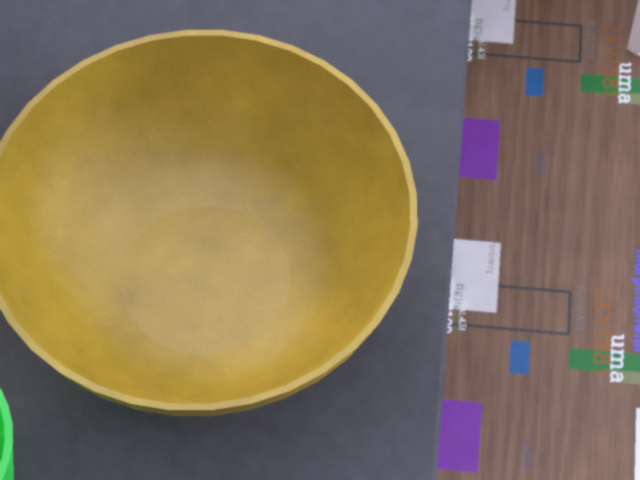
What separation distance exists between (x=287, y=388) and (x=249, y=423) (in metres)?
0.07

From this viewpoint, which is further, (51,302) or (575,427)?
(575,427)

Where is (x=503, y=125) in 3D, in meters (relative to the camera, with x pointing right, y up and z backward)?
(0.177, 0.111, -1.903)

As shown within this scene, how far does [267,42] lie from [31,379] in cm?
18.3

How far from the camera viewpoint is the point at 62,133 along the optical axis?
88.4 centimetres

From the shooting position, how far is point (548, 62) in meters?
1.94

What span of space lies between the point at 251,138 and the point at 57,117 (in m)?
0.09

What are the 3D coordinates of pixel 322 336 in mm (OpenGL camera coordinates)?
(1, -42, -864)

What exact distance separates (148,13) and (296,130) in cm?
11.9

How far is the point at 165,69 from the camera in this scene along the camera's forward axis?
0.89m

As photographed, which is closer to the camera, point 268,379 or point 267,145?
point 268,379

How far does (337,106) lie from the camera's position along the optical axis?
34.74 inches

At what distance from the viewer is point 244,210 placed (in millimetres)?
911

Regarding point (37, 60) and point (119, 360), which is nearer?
point (119, 360)

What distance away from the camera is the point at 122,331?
87.9 cm

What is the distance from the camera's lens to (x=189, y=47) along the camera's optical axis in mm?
888

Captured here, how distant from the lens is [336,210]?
894 mm
